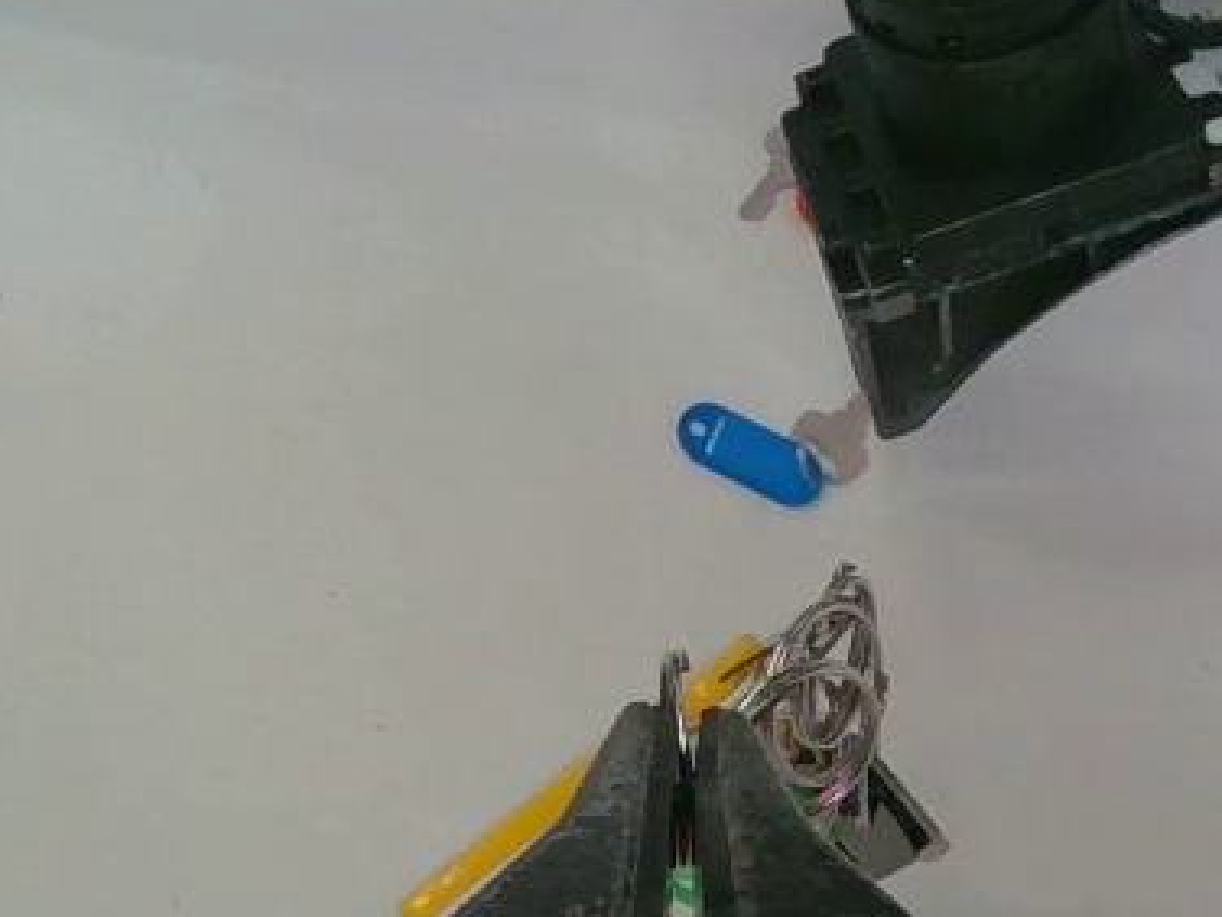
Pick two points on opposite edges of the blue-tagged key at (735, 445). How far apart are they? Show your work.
Real span ~ 4.8 cm
Endpoints: (680, 418), (820, 488)
Span in pixels = sqrt((820 - 680)**2 + (488 - 418)**2) = 157 px
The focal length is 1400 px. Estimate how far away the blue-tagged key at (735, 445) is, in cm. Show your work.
Depth = focal length * real span / span in pixels = 1400 * 4.8 / 157 = 42.8 cm
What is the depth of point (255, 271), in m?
0.40
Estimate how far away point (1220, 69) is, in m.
0.30
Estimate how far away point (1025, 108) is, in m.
0.29
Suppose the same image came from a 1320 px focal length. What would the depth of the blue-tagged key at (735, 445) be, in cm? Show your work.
Depth = focal length * real span / span in pixels = 1320 * 4.8 / 157 = 40.4 cm
